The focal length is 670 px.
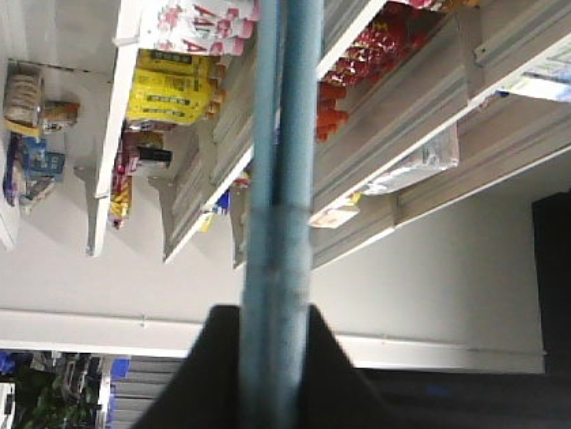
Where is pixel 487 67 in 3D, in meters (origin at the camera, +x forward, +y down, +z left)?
(1.131, -0.247, -0.338)

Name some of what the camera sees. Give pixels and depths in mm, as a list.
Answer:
- handle [287, 130]: 98 mm

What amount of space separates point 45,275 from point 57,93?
960 mm

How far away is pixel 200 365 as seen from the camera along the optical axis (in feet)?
0.311

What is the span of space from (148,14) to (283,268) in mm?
1042

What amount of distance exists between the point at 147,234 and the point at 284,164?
279.3 cm

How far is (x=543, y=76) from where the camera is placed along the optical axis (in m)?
1.130

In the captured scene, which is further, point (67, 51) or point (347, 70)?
point (67, 51)

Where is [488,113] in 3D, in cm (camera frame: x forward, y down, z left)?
(164.5, -24.6, -49.4)

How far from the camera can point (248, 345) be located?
0.345 ft

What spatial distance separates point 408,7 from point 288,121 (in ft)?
3.894

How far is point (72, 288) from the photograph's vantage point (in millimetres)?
2700

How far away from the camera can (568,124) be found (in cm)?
138.1

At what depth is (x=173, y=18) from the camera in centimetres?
108.5

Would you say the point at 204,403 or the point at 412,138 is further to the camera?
the point at 412,138

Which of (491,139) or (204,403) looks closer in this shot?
(204,403)

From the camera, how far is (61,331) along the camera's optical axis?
8.728 ft

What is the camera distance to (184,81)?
4.593ft
